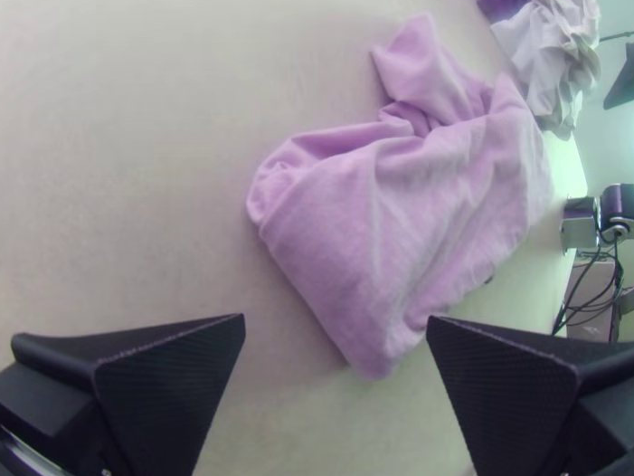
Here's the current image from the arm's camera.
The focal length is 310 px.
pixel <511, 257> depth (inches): 10.7
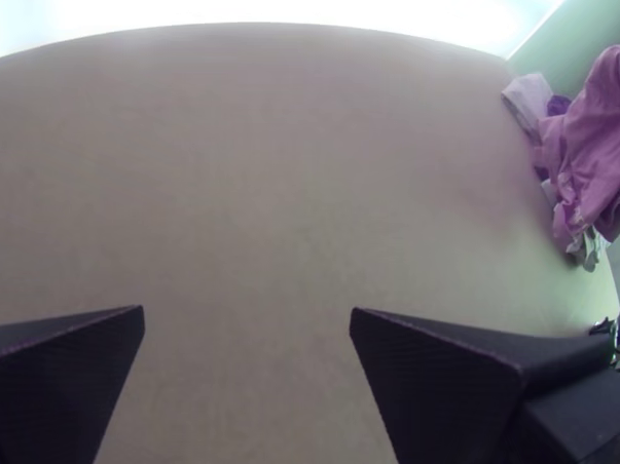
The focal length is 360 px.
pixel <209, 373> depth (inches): 10.3
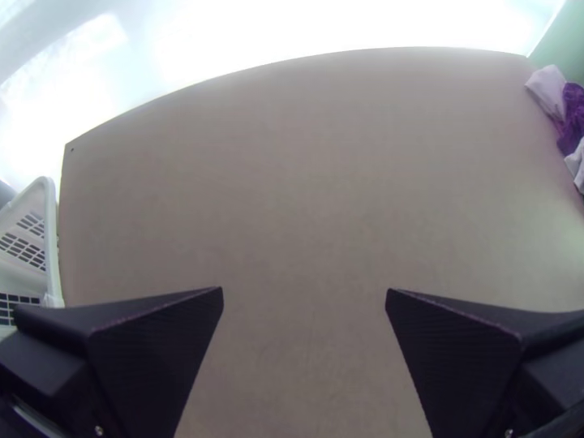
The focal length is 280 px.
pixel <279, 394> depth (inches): 10.1
